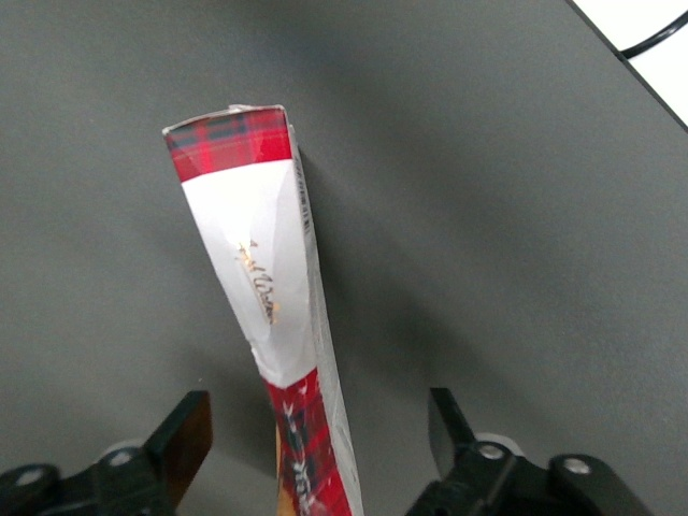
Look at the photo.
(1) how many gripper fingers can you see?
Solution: there are two gripper fingers.
(2) Where along the depth axis is the box at (269, 301), counting from the camera?
Solution: 13.9cm.
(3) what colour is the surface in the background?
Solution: dark grey
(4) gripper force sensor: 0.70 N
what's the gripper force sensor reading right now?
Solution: the gripper force sensor reads 0.70 N.
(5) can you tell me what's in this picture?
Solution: a long, narrow box with a plaid pattern and a white label stands out against a plain grey surface, with two dark gripper fingers at the bottom of the view.
(6) Determine whether the surface at (612, 28) is positioned at a distance of less than 10cm from the camera. Reply YES or NO.
Solution: NO.
